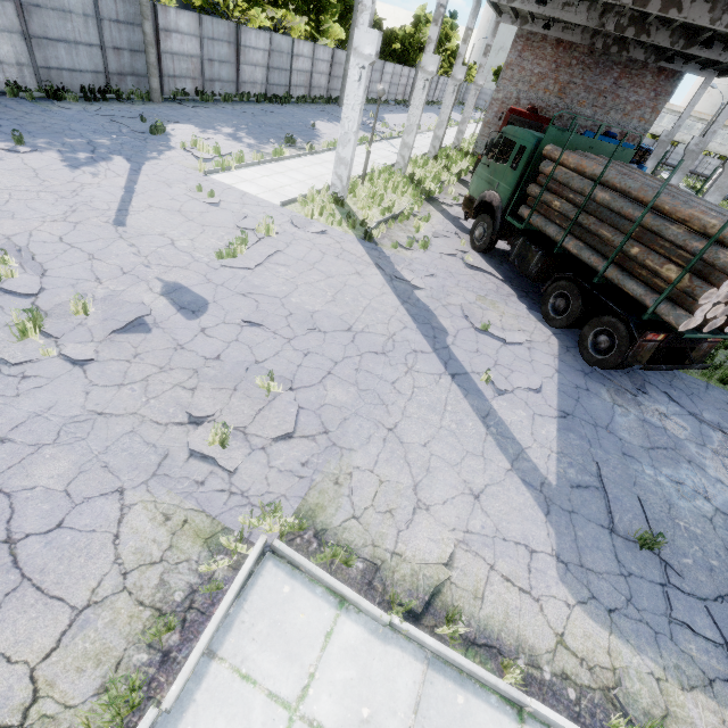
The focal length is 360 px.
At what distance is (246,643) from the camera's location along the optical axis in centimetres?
350

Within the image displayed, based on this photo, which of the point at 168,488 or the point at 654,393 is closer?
the point at 168,488

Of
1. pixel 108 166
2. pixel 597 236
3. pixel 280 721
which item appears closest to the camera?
pixel 280 721

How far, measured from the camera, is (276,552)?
163 inches

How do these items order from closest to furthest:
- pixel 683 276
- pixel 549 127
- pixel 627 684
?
pixel 627 684 < pixel 683 276 < pixel 549 127

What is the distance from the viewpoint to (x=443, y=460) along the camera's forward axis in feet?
18.6

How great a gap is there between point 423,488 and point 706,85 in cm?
3124

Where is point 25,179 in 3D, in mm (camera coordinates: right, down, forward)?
(-8694, -4749, 9352)

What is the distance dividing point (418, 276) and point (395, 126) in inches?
996

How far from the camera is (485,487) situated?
548 centimetres

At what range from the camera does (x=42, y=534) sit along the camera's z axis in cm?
378

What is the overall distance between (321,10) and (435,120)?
1524 cm

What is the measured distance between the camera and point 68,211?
8.67 metres

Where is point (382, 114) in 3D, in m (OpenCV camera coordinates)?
(1.82, -24.16, 35.22)

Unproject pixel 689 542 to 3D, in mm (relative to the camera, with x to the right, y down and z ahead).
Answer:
(5005, 2734, 5590)

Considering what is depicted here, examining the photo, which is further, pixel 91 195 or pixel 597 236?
pixel 91 195

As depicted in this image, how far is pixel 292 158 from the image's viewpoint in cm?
1645

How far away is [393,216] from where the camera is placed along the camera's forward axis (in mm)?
13453

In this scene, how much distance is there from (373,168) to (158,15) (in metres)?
12.8

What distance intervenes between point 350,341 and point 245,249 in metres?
3.89

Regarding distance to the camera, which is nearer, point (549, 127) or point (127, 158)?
point (549, 127)

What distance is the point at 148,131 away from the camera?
14.6 meters

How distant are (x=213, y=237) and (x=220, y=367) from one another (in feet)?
16.2
